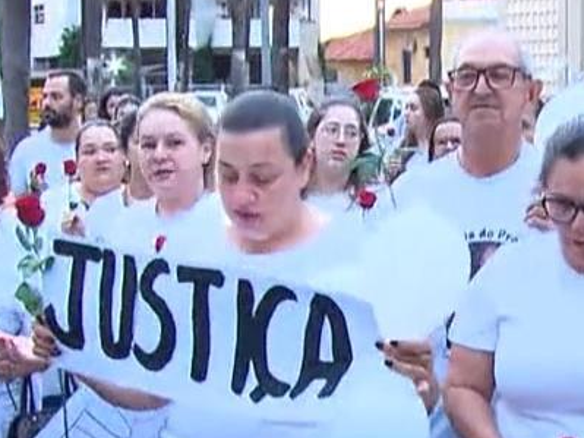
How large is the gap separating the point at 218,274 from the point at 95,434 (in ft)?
2.79

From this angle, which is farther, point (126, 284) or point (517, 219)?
point (517, 219)

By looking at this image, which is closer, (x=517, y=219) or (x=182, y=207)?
(x=517, y=219)

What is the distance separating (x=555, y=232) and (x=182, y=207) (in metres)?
2.25

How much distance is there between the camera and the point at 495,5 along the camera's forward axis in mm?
36266

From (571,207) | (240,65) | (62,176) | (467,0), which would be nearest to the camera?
(571,207)

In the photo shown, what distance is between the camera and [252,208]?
13.0ft

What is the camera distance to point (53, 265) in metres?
4.10

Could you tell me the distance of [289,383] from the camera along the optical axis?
12.2 ft

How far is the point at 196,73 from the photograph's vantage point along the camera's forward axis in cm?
6728

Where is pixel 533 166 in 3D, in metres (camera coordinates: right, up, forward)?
(0.75, 0.16, 5.04)

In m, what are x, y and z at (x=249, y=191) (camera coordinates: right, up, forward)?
(-0.10, 0.07, 3.97)

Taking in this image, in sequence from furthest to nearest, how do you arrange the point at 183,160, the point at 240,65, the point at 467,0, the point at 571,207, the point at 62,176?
the point at 467,0 > the point at 240,65 > the point at 62,176 > the point at 183,160 > the point at 571,207

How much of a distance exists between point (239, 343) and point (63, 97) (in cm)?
633

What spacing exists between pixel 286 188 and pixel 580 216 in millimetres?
742

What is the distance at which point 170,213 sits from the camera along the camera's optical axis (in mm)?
5871

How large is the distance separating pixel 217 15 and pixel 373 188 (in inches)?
2717

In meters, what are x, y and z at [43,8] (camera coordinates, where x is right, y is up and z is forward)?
(-11.69, 9.90, 76.87)

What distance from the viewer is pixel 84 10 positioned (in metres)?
35.2

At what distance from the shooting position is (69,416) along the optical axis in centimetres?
447

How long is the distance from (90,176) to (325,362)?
440 centimetres

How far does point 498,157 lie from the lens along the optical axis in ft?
16.5

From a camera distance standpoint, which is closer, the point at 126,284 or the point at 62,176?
the point at 126,284
